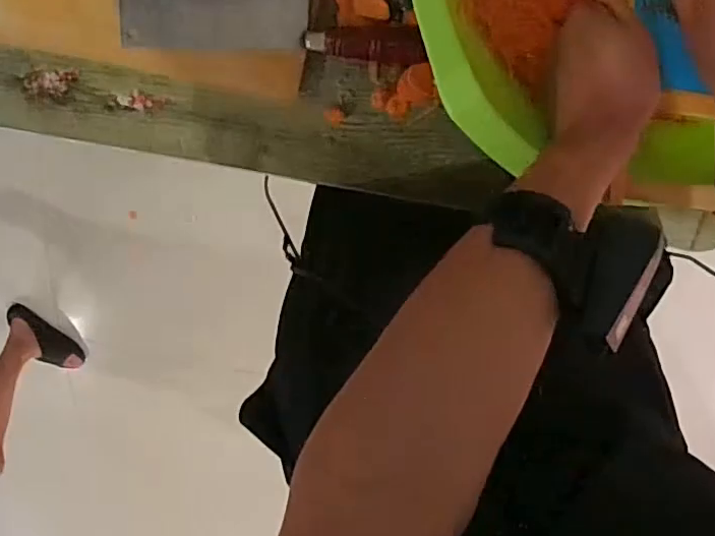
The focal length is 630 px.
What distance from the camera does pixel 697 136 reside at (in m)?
0.447

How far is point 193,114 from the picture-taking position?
1.931 ft

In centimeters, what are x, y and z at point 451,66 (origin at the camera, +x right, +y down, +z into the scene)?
(5.5, -12.4, 36.8)

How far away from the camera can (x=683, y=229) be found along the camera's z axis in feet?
2.076

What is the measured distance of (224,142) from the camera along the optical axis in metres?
0.605

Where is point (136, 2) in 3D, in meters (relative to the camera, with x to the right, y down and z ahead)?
(-0.212, -0.230, 0.508)

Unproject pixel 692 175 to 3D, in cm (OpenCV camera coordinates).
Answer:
(25.4, -6.9, 42.5)

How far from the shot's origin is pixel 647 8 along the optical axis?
1.282 ft

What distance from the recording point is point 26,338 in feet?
5.840

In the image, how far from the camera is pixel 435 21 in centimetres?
35.6

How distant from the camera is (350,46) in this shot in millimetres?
508

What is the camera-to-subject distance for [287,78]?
539mm
